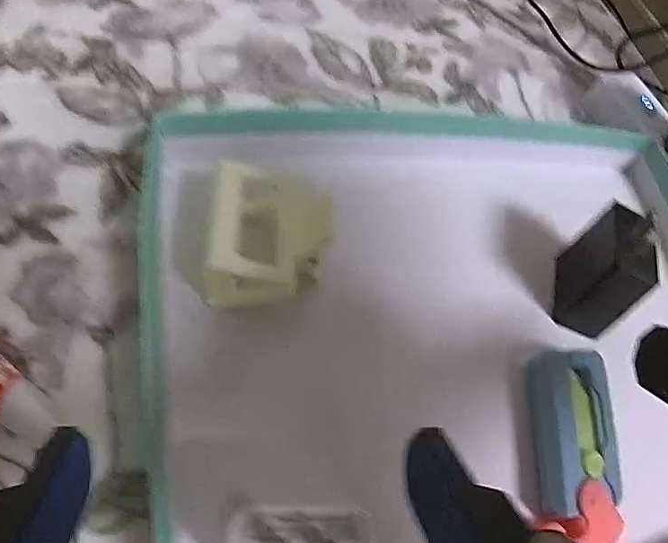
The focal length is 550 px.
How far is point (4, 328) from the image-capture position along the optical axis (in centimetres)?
19.6

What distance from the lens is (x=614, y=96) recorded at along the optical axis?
0.324 meters

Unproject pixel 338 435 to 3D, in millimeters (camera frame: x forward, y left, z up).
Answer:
(202, -3, -62)

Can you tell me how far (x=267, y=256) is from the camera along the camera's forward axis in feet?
0.676

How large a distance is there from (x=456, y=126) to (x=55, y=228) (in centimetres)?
19.9

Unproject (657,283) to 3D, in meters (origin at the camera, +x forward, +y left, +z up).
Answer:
(0.210, -0.141, -0.004)

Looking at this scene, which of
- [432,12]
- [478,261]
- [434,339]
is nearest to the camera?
[434,339]

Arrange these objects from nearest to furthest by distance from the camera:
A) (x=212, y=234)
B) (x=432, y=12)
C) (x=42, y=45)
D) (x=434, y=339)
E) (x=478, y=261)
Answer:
1. (x=212, y=234)
2. (x=434, y=339)
3. (x=478, y=261)
4. (x=42, y=45)
5. (x=432, y=12)

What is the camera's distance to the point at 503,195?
28.2cm

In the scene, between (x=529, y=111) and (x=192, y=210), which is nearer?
(x=192, y=210)

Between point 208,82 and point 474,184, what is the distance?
151 millimetres

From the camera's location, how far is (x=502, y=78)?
0.338 metres

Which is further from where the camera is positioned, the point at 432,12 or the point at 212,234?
the point at 432,12

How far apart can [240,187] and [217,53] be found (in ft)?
0.421

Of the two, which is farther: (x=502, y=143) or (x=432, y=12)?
(x=432, y=12)

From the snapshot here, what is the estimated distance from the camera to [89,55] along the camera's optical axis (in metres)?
0.278

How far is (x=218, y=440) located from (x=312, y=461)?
36 millimetres

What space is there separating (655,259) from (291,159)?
176mm

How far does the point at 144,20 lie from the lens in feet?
0.996

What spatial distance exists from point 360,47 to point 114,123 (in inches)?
6.19

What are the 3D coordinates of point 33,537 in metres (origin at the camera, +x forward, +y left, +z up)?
(0.068, 0.045, -0.041)

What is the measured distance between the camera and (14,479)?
168 millimetres

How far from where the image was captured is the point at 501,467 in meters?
0.209
